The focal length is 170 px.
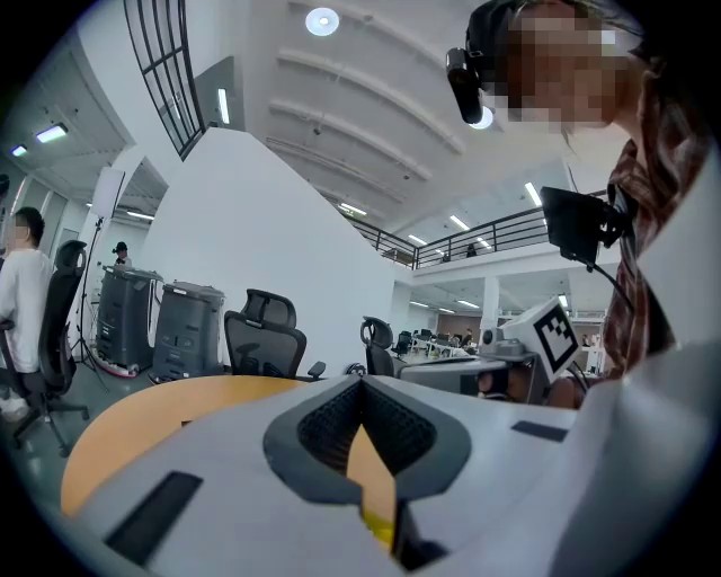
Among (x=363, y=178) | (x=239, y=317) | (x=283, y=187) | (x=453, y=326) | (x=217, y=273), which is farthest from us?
(x=453, y=326)

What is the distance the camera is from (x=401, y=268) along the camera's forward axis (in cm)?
449.8

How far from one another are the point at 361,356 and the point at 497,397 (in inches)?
107.55

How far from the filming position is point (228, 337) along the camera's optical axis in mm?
847

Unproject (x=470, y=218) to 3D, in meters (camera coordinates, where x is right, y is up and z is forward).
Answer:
(3.791, 2.484, 4.966)

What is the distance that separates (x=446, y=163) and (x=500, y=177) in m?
1.78

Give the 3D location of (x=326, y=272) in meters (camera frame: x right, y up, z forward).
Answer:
(-0.493, 0.273, 2.487)

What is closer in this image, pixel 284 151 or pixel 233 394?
pixel 233 394

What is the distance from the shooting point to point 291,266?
2269 mm

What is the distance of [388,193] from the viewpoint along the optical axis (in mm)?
5576

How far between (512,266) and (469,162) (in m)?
3.45

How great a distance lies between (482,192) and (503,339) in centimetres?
578.1

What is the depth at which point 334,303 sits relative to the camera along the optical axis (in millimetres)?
2513

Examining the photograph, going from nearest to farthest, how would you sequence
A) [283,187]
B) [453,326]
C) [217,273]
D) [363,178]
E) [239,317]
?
[239,317], [217,273], [283,187], [363,178], [453,326]

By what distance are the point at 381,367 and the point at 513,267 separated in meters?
3.24

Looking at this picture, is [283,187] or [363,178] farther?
[363,178]

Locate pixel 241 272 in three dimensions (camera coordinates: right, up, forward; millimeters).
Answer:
(-1553, 244, 1983)

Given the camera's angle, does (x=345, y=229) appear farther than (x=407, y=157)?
No

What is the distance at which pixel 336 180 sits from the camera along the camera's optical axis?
580.9 centimetres

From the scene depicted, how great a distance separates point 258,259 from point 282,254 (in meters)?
0.33

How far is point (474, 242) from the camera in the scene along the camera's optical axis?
13.099ft

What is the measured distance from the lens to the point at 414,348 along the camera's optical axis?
18.654 ft

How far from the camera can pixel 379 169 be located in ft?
16.46
